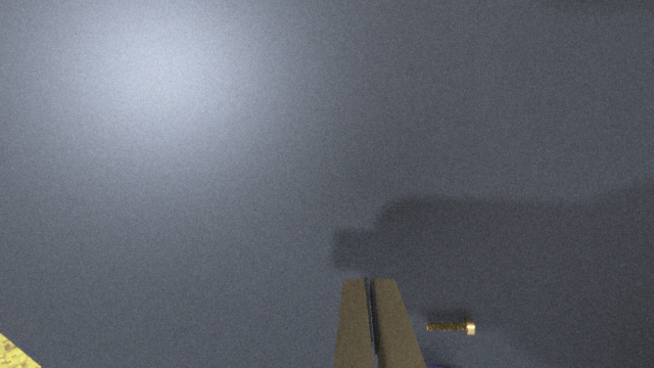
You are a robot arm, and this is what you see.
Operator: In which lateral direction, left or right, does the bolt @ (453, 326) sit relative to the gripper? Format: JSON
Robot: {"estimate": "right"}
Operator: In which lateral direction, left or right, does pixel (234, 84) sit relative to the gripper? Format: JSON
Robot: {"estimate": "left"}
Operator: In which lateral direction, left or right, does pixel (520, 239) sit relative to the gripper? Format: JSON
Robot: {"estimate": "right"}
Operator: Give me the range from the camera to the bolt @ (453, 326). In meters, please. Format: JSON
Robot: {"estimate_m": 0.141}
